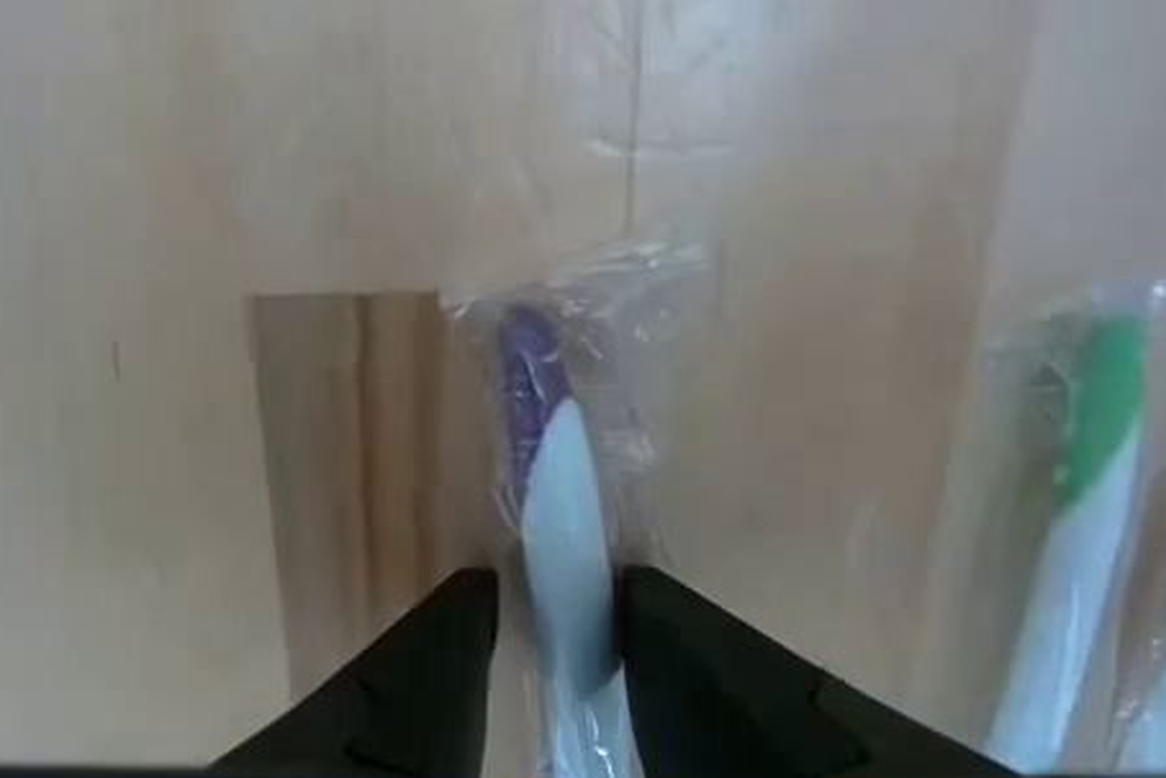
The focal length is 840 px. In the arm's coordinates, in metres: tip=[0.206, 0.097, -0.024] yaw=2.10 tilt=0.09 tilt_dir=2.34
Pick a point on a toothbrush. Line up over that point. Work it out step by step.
Toothbrush: pixel (553, 484)
Where the gripper would land: (556, 598)
Offset right in the image ≈ -0.004 m
Offset up in the image ≈ 0.021 m
Image right, in the arm's axes = (cos(yaw), sin(yaw)) = (cos(2.10), sin(2.10)) = (-0.505, 0.863)
Image up, in the arm's axes = (-sin(yaw), cos(yaw)) = (-0.863, -0.505)
Move = offset right × image right + offset up × image up = -0.004 × (-0.505, 0.863) + 0.021 × (-0.863, -0.505) = (-0.016, -0.014) m
New position = tip + move = (0.206, 0.097) + (-0.016, -0.014) = (0.190, 0.083) m
Distance to move = √((-0.016)² + (-0.014)²) = 0.021 m
Lined up already (within 0.02 m)? 0.021 ≥ 0.02, so no
